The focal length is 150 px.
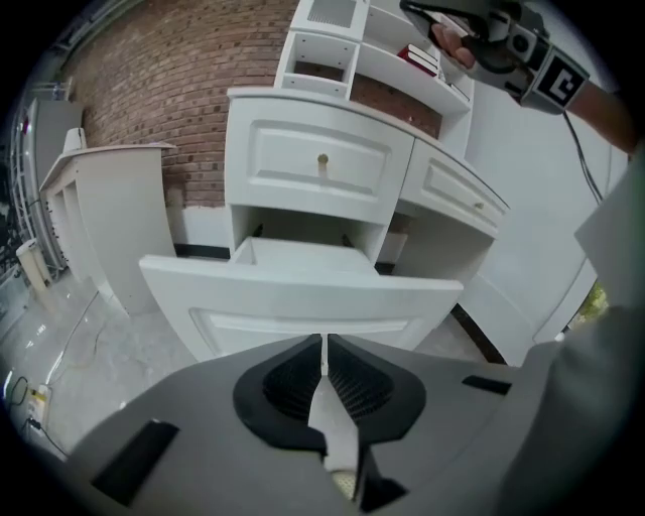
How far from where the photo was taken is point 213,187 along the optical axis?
798 mm

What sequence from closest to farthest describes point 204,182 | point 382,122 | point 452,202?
point 382,122
point 452,202
point 204,182

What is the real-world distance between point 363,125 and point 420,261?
928mm

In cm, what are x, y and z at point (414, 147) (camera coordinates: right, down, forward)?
(20.6, -24.8, 26.4)

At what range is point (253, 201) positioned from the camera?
289 millimetres

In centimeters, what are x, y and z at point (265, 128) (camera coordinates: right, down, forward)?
(-10.7, -24.6, 22.5)

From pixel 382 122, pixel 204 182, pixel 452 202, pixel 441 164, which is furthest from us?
pixel 204 182

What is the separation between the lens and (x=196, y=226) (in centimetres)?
87.2

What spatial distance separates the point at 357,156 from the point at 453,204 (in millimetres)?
318

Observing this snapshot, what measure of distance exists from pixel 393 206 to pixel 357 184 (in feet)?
0.34

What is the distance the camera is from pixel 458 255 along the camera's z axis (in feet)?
2.10

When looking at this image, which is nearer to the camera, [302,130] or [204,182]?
[302,130]

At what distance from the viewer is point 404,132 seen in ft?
0.81

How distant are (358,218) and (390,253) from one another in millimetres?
884

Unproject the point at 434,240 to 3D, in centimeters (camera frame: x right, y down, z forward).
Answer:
(67.7, -11.1, 79.2)

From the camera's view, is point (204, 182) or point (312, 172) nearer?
point (312, 172)

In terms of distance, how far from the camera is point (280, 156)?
258 mm

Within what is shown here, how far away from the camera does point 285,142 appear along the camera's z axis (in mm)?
245

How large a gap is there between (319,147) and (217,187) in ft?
2.92

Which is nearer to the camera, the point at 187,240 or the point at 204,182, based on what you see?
the point at 204,182

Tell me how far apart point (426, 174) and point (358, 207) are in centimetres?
19.5

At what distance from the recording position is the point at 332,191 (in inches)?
11.86

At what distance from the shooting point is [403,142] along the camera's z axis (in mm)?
257
